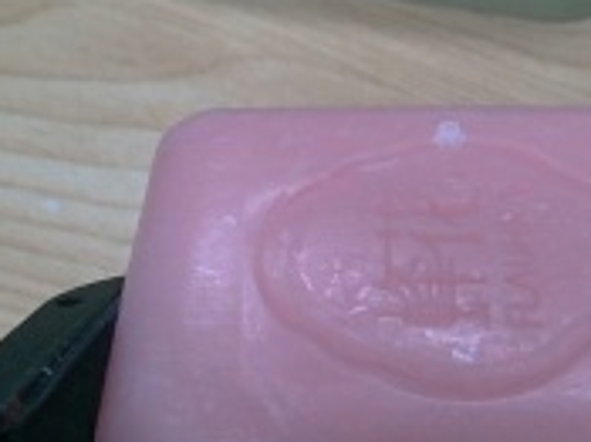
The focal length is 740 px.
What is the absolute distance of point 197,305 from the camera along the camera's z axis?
3.21 inches

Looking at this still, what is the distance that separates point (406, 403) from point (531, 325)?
0.61 inches

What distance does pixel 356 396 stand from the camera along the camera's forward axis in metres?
0.073

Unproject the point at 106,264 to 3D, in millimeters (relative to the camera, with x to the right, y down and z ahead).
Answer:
(-36, 9, 148)

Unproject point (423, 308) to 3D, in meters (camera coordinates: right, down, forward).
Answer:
(0.014, 0.009, 0.076)

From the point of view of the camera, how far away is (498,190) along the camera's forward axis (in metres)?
0.084

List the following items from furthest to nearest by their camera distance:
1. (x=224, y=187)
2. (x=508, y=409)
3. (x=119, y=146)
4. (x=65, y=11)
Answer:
(x=65, y=11), (x=119, y=146), (x=224, y=187), (x=508, y=409)

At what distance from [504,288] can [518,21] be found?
11.4 centimetres

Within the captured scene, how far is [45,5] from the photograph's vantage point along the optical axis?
0.195m

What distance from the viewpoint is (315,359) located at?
75 mm

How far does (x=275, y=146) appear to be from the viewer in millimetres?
92

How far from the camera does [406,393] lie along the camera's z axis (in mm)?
72

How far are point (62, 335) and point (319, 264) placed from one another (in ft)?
0.093

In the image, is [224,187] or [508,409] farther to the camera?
[224,187]

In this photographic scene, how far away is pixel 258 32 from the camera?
0.591 feet

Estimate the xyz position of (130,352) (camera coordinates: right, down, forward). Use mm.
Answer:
(-18, 14, 81)

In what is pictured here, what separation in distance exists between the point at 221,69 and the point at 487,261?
11.0 centimetres

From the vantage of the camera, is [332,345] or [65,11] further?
[65,11]

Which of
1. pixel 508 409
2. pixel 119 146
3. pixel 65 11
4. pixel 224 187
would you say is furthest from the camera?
pixel 65 11

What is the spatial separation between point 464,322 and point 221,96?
10.8 centimetres

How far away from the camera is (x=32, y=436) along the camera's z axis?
6.9 cm

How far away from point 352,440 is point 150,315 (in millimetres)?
27
